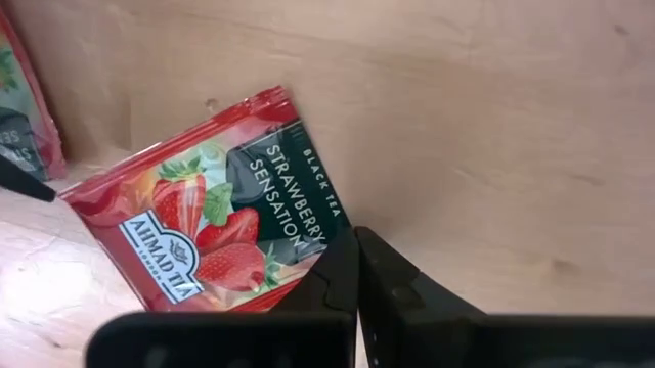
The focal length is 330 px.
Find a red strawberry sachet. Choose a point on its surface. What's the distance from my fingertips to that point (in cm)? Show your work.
Where the fingertips would meet: at (359, 238), depth ≈ 10.9 cm
Red strawberry sachet: at (212, 215), depth ≈ 10.1 cm
Ahead = object depth − fingertip depth = 10.1 − 10.9 = -0.8 cm
Right of the fingertips ≈ -4.5 cm
Down from the fingertips ≈ -0.9 cm
Straight-line distance = √(ahead² + right² + down²) = √((-0.8)² + (-4.5)² + (-0.9)²) = 4.7 cm
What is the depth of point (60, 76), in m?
0.107
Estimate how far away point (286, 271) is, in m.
0.106
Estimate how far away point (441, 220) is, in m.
0.099
